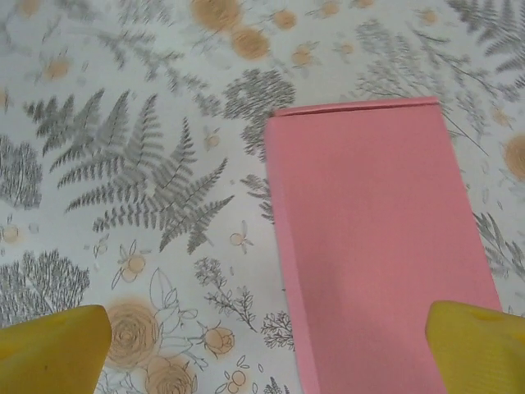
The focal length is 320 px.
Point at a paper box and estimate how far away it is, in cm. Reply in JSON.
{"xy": [378, 238], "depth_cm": 20.5}
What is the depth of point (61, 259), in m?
0.202
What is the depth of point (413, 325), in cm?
19.4
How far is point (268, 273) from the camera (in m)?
0.218
